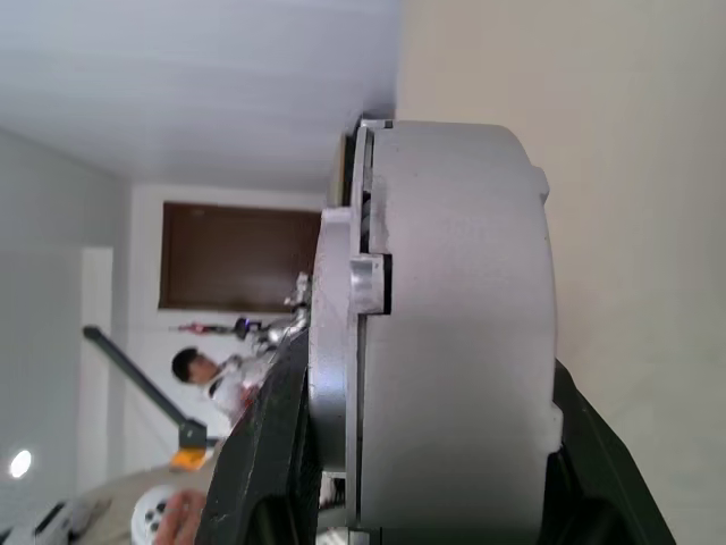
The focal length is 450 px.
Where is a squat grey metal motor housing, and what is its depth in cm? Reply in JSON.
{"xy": [435, 413], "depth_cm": 5.9}
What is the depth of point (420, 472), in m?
0.06
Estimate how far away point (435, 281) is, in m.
0.06
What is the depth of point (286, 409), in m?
0.07
